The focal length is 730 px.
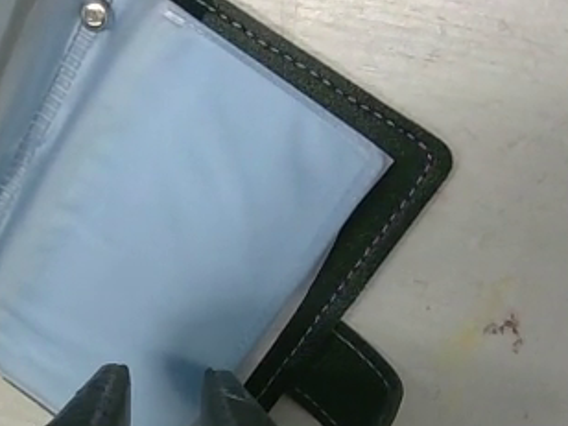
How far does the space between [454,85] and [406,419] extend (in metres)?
0.07

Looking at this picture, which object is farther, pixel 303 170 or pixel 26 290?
pixel 26 290

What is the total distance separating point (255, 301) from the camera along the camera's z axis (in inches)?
5.90

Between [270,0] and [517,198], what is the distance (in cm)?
6.2

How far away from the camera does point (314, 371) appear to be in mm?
157

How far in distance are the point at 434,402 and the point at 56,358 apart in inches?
3.35

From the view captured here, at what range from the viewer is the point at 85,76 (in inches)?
6.04

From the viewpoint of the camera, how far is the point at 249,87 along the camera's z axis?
142 millimetres

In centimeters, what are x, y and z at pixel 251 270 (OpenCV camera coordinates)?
(-0.7, 1.2, 14.9)

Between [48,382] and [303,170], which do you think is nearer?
[303,170]

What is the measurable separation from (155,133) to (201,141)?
1.0cm

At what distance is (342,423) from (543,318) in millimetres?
46

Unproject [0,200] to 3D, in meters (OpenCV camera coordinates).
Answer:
(-0.064, -0.003, 0.160)

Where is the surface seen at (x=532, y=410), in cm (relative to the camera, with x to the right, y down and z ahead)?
(5.1, 4.1, 15.4)

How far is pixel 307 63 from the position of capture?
0.487 ft

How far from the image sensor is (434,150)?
0.479 feet

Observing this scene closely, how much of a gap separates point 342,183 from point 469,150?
0.03 meters

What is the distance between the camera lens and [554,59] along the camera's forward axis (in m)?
0.14

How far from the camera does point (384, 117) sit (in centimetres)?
14.7

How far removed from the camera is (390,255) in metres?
0.15
